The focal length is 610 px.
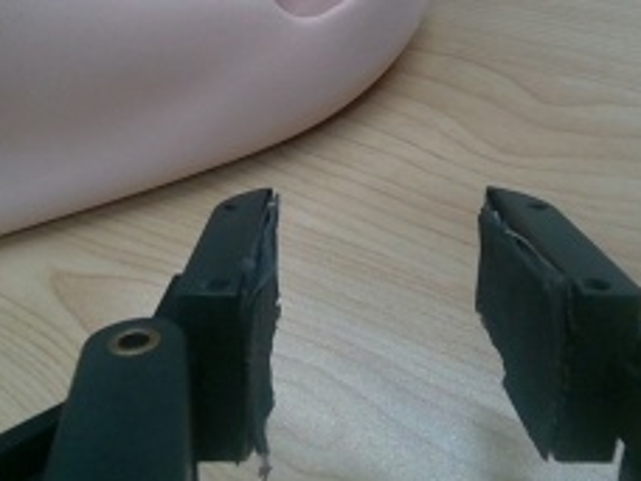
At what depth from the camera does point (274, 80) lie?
7.03 inches

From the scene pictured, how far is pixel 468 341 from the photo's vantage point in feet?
0.478

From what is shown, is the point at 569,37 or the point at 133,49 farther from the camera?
the point at 569,37

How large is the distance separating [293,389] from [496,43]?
0.467 feet

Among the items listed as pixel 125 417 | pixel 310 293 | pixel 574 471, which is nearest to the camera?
pixel 125 417

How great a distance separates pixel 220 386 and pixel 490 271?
47 millimetres

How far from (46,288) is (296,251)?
0.077 meters

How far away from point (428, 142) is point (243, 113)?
5.8 cm

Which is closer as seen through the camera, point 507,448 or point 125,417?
point 125,417

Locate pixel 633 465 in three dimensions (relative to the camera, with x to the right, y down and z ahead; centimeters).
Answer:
(3.7, 2.6, 7.2)

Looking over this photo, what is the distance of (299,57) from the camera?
0.178m

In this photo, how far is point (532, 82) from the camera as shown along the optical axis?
0.196 meters

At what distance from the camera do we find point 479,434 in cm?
13.2

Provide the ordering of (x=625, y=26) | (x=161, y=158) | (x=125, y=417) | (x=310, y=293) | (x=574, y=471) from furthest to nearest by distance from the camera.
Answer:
(x=625, y=26) → (x=161, y=158) → (x=310, y=293) → (x=574, y=471) → (x=125, y=417)

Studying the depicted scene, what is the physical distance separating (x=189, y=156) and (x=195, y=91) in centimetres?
2.1

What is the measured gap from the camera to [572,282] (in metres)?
0.074

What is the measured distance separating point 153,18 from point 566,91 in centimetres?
12.8

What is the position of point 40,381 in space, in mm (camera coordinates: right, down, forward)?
(-73, 37, 164)

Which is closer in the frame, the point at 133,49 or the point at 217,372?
the point at 217,372

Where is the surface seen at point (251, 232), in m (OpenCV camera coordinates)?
(-0.010, -0.001, 0.087)

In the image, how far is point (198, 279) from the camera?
0.076 metres

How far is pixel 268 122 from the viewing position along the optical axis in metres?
0.186

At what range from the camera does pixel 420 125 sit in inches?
7.65
